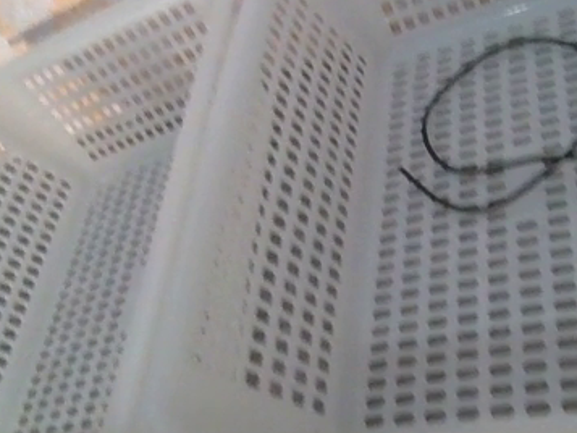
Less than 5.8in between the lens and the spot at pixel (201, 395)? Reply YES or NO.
NO.

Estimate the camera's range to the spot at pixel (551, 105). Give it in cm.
34.0cm.

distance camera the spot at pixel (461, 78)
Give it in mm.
391mm.

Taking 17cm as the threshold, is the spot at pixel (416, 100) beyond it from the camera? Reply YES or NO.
YES.

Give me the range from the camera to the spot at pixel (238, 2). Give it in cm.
38.8cm.

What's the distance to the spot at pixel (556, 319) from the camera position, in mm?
271mm.

